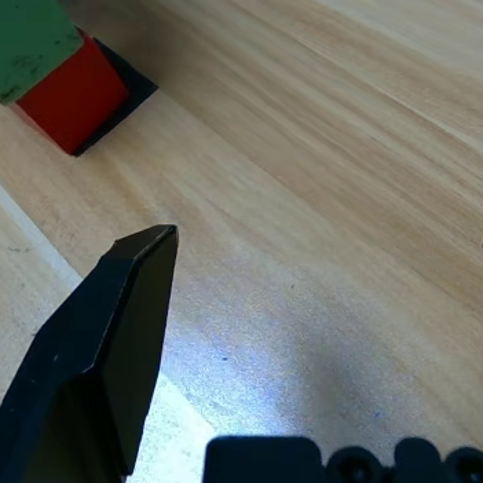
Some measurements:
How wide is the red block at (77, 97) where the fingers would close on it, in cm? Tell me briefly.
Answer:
For the red block at (77, 97), the width is 4.0 centimeters.
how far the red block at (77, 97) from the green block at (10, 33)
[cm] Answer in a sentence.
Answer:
The distance of the red block at (77, 97) from the green block at (10, 33) is about 4.3 centimeters.
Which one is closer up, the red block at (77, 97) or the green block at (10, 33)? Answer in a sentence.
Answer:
Looking at the red block at (77, 97) and the green block at (10, 33), what sits nearer the lens is the green block.
